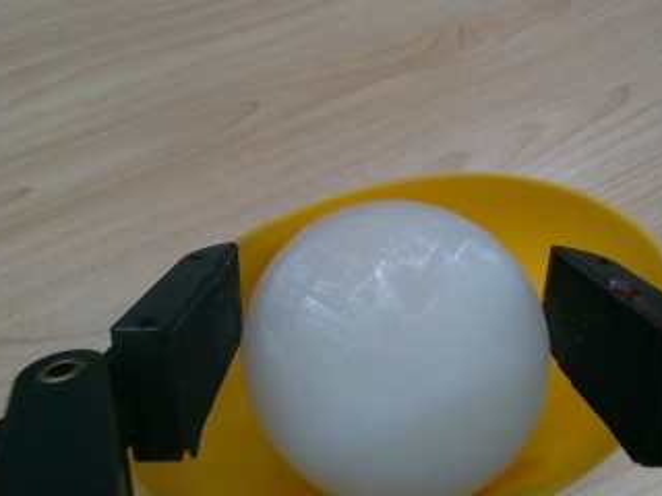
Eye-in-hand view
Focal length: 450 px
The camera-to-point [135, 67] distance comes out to 208 mm.
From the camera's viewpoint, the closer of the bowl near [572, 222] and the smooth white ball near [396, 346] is the smooth white ball.
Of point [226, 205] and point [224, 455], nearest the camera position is point [224, 455].
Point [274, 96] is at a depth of 198 mm.
